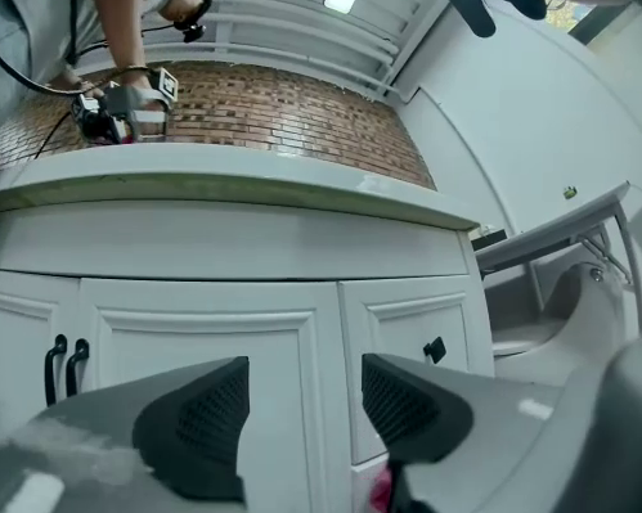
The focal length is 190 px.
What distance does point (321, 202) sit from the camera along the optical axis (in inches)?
9.16

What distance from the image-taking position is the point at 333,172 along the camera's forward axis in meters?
0.224

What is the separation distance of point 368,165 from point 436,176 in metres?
0.621

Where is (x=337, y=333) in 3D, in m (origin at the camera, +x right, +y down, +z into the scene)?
(0.019, 0.083, 0.202)

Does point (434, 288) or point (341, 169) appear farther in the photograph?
point (434, 288)

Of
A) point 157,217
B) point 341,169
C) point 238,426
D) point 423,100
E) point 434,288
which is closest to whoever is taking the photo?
point 238,426

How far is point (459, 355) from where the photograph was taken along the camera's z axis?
27.1 cm

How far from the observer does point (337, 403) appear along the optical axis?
0.583ft

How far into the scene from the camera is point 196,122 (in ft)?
2.476

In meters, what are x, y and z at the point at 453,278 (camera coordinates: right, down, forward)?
(0.232, 0.038, 0.309)

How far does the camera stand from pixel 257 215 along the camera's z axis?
0.208m

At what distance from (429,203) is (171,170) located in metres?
0.342

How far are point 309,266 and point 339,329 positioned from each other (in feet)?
0.250

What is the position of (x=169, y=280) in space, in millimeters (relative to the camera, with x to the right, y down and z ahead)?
(-145, 24, 153)

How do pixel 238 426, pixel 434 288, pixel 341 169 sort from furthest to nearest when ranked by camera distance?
pixel 434 288
pixel 341 169
pixel 238 426

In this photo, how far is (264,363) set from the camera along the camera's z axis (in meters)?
0.166

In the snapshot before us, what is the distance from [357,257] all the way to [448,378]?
19.0cm

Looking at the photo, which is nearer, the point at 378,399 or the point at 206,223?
the point at 378,399

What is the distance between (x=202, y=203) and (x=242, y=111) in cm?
107.0

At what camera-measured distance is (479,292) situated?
0.336m

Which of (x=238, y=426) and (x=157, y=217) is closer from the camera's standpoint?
(x=238, y=426)

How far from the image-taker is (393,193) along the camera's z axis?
0.255 m

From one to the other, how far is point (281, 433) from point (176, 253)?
20.7 centimetres
